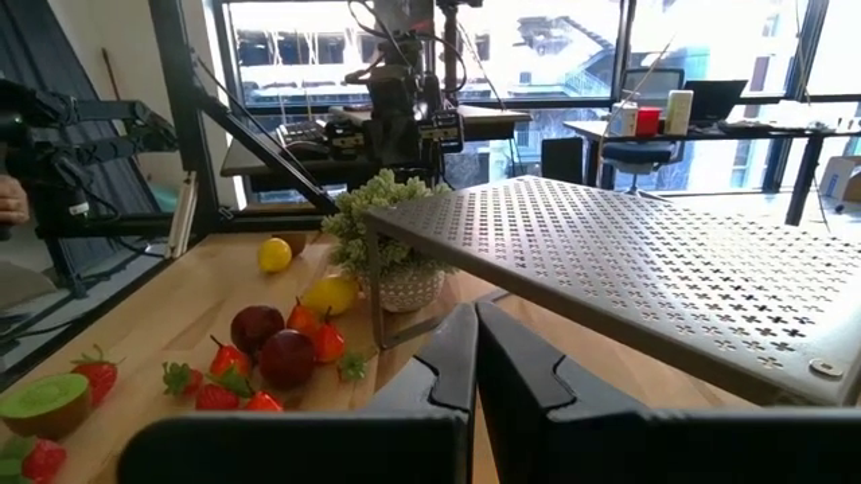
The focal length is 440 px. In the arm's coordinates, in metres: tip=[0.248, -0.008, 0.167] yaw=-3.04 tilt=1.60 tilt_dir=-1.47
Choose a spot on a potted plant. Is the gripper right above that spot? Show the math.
Potted plant: at (413, 273)
Spot straight below the gripper: below the picture
Error right in the picture ≈ -0.042 m
Error up in the picture ≈ 0.311 m
Picture right, in the arm's axes = (cos(yaw), sin(yaw)) = (cos(-3.04), sin(-3.04)) = (-0.995, -0.101)
Picture up, in the arm's axes = (-sin(yaw), cos(yaw)) = (0.101, -0.995)
Move = error right × picture right + error up × picture up = -0.042 × (-0.995, -0.101) + 0.311 × (0.101, -0.995) = (0.073, -0.305) m
Goal = tip + move = (0.248, -0.008) + (0.073, -0.305) = (0.321, -0.313) m
Length of the move = √(0.073² + (-0.305)²) = 0.314 m
Lined up (within 0.02 m)? 0.314 ≥ 0.02, so no
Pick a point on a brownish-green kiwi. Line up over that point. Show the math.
Brownish-green kiwi: at (46, 408)
Spot straight below the gripper: below the picture
Error right in the picture ≈ -0.290 m
Error up in the picture ≈ 0.150 m
Picture right, in the arm's axes = (cos(yaw), sin(yaw)) = (cos(-3.04), sin(-3.04)) = (-0.995, -0.101)
Picture up, in the arm's axes = (-sin(yaw), cos(yaw)) = (0.101, -0.995)
Move = error right × picture right + error up × picture up = -0.290 × (-0.995, -0.101) + 0.150 × (0.101, -0.995) = (0.304, -0.120) m
Goal = tip + move = (0.248, -0.008) + (0.304, -0.120) = (0.552, -0.128) m
Length of the move = √(0.304² + (-0.120)²) = 0.327 m
Lined up before the move (within 0.02 m)? 0.327 ≥ 0.02, so no
